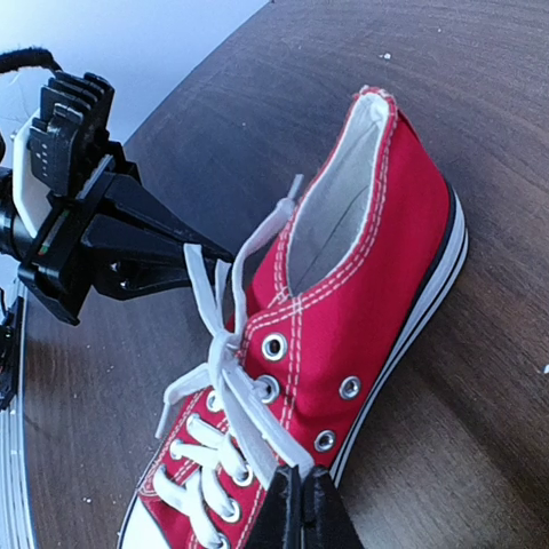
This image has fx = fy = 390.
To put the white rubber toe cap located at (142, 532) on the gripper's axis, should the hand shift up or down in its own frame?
It's down.
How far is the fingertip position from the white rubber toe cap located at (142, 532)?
That's about 4.2 inches.
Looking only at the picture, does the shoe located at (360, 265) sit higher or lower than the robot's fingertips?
In the picture, the shoe located at (360, 265) appears higher than the robot's fingertips.
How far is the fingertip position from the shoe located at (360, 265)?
That's about 2.7 inches.
